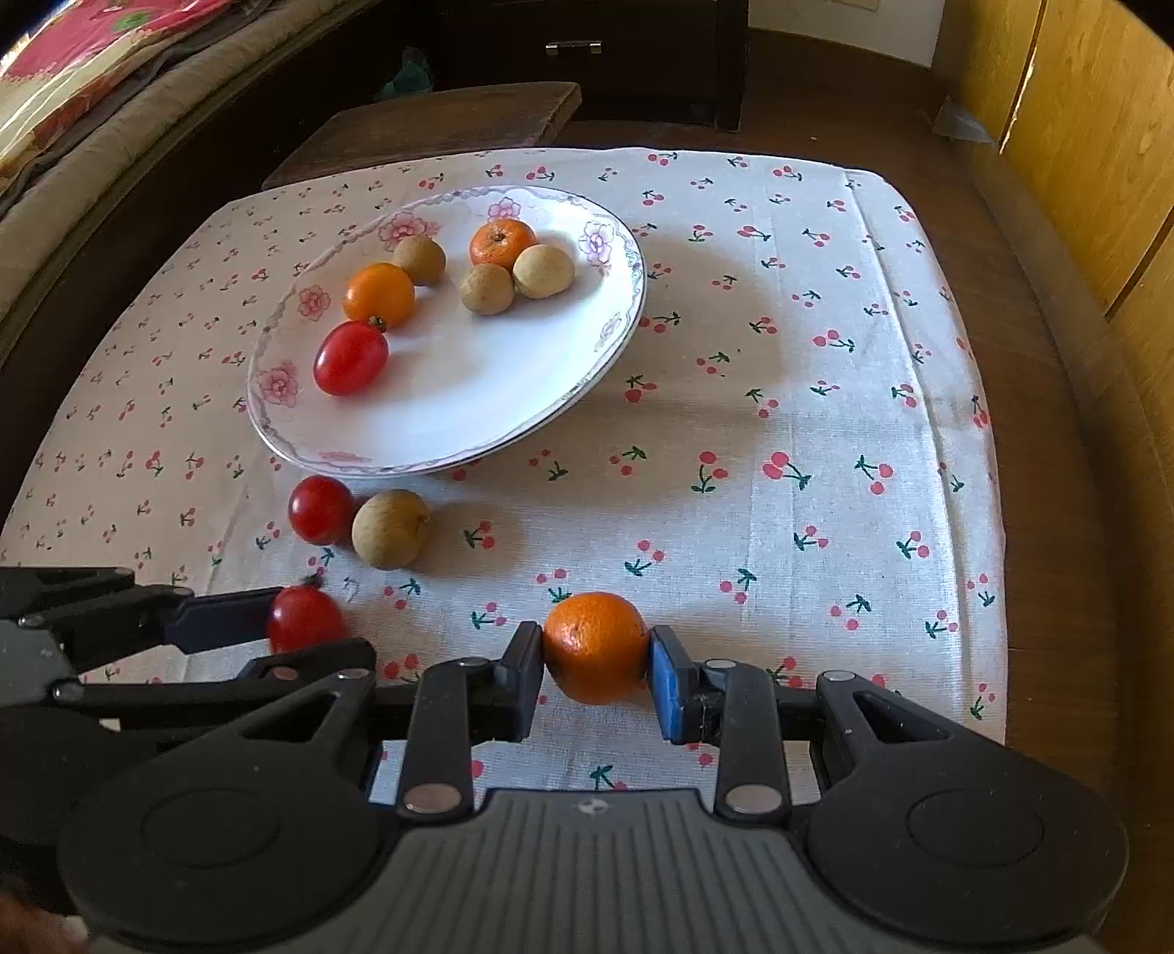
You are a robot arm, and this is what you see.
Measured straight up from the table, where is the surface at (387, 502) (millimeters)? 22 millimeters
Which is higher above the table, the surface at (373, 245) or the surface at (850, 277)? the surface at (373, 245)
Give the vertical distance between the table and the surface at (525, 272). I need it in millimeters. 23 millimeters
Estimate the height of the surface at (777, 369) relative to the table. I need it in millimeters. 0 millimeters
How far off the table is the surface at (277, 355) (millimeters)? 25 millimeters
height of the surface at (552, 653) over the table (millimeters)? 43 millimeters
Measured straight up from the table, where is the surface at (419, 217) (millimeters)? 24 millimeters
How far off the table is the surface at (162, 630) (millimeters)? 58 millimeters
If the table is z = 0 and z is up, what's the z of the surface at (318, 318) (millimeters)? 15 millimeters
